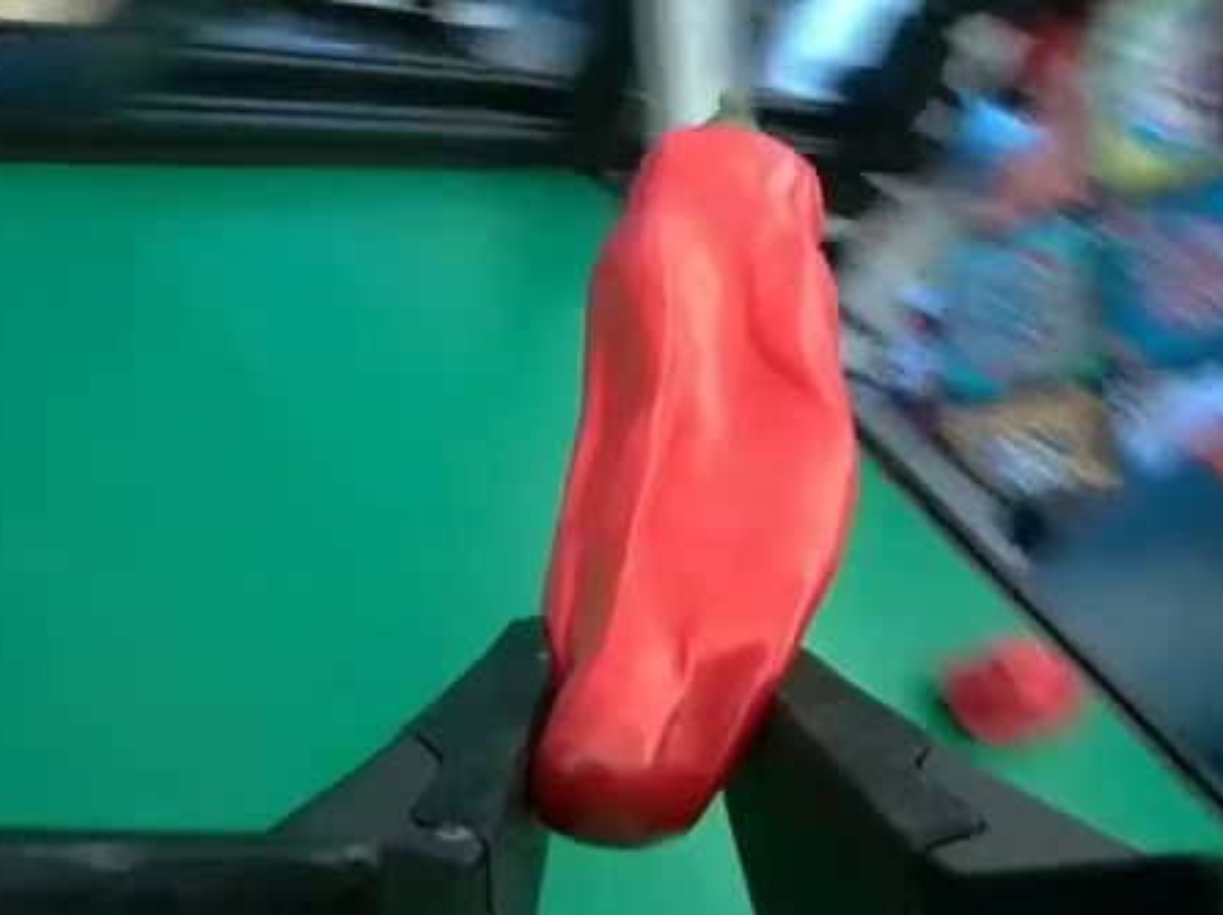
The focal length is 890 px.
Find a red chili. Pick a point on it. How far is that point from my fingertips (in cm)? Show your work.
Where the fingertips would meet: at (621, 659), depth ≈ 11.0 cm
Red chili: at (619, 776), depth ≈ 8.0 cm
Ahead = object depth − fingertip depth = 8.0 − 11.0 = -3.0 cm
Right of the fingertips ≈ -0.3 cm
Down from the fingertips ≈ 0.5 cm
Total distance = √(ahead² + right² + down²) = √((-3.0)² + (-0.3)² + 0.5²) = 3.1 cm
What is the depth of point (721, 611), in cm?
8.5
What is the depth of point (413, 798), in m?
0.06
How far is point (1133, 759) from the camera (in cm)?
25.0
